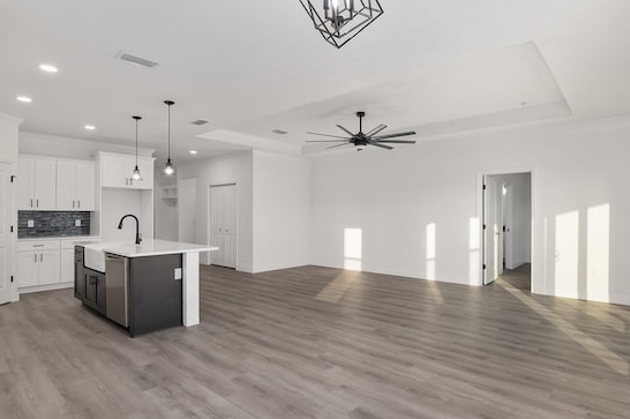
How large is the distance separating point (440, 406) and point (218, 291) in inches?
175

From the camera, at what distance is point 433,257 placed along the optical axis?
705 centimetres

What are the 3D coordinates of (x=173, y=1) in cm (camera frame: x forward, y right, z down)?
(253, -97, -143)

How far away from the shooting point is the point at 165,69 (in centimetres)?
372

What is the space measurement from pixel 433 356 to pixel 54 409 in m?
2.99

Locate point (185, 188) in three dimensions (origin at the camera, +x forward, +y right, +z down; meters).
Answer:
(10.12, -3.58, -0.57)

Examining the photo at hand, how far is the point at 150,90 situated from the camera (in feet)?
14.3

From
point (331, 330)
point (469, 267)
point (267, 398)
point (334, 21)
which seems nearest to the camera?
point (334, 21)

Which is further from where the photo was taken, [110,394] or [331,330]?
[331,330]

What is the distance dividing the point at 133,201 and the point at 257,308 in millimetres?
4317

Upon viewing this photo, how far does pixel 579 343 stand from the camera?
3.60m

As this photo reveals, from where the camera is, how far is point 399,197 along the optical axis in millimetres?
7564

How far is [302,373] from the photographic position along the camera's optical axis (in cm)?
301

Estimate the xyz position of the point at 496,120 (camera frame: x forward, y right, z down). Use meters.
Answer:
(5.91, 3.02, -1.47)

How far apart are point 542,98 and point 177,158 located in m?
8.09

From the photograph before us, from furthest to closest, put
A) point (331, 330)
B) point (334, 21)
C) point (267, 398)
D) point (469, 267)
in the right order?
point (469, 267) → point (331, 330) → point (267, 398) → point (334, 21)

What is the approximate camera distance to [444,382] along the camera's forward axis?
281cm

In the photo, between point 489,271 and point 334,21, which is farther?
point 489,271

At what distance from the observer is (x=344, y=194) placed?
8.57m

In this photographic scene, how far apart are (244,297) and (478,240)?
422cm

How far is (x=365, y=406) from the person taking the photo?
2.48 metres

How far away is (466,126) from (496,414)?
5.02 meters
